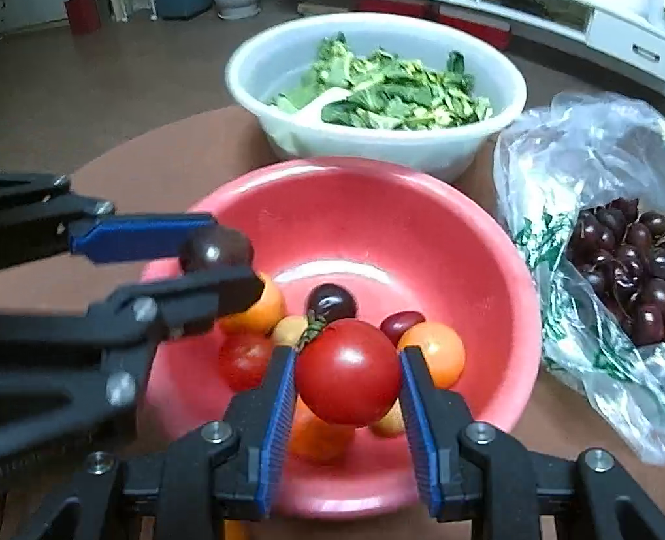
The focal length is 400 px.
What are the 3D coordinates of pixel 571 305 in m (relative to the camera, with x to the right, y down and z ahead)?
(0.125, 0.019, 0.182)

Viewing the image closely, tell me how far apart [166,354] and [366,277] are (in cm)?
13.3

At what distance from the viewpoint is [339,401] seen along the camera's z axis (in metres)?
0.105

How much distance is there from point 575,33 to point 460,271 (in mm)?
1701

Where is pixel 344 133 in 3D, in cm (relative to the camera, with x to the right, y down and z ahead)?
(0.7, -7.7, 21.8)

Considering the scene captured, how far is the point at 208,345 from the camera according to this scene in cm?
20.7

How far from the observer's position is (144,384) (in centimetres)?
8.8

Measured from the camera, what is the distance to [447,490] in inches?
2.64

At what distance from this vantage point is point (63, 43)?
2018 mm

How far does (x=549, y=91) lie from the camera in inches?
52.07

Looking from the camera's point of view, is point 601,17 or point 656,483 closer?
point 656,483

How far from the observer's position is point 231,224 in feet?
0.749

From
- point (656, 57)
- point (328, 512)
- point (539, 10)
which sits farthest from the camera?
point (539, 10)

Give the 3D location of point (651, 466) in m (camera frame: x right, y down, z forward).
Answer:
(0.194, 0.124, 0.165)

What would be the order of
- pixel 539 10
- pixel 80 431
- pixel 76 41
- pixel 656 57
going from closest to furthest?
1. pixel 80 431
2. pixel 656 57
3. pixel 539 10
4. pixel 76 41

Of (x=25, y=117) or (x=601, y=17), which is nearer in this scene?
(x=601, y=17)

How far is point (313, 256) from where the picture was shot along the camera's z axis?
258 millimetres

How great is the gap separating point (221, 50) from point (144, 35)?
72.7 centimetres

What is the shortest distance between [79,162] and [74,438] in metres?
1.400

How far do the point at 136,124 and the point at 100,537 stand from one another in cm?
147.6

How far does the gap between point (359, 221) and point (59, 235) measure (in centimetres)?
17.8

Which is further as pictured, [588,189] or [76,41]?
[76,41]

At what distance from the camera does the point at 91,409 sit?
0.071m
